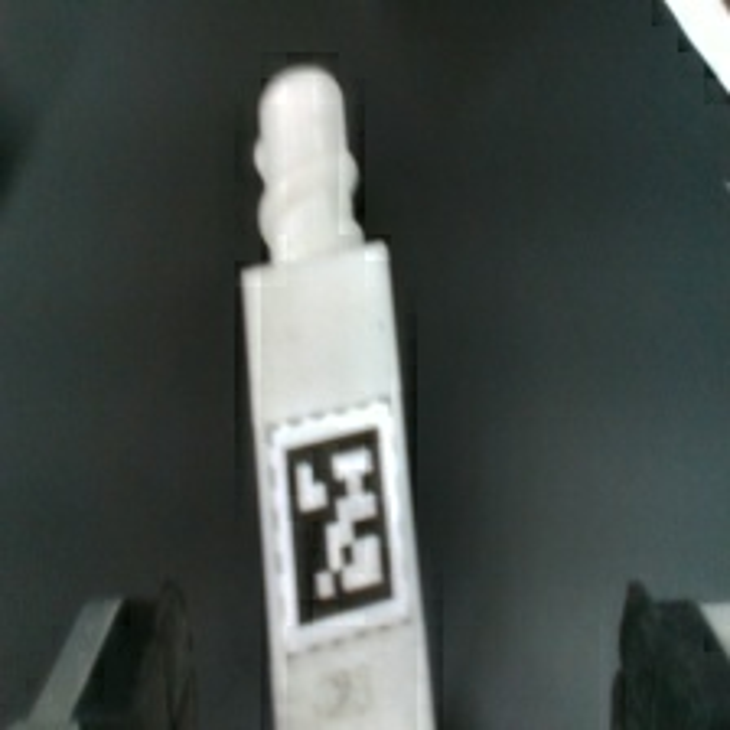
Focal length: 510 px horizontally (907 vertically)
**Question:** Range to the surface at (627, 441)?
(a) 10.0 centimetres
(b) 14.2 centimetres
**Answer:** b

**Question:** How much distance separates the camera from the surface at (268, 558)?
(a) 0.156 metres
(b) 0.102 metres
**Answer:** b

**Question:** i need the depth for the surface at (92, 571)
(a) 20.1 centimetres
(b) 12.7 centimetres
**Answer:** b

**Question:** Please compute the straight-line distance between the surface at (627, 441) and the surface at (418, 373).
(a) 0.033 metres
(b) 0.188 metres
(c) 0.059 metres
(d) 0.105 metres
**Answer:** c

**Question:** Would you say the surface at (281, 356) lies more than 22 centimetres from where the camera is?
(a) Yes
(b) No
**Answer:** b

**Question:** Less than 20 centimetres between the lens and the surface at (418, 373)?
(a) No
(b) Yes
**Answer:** b

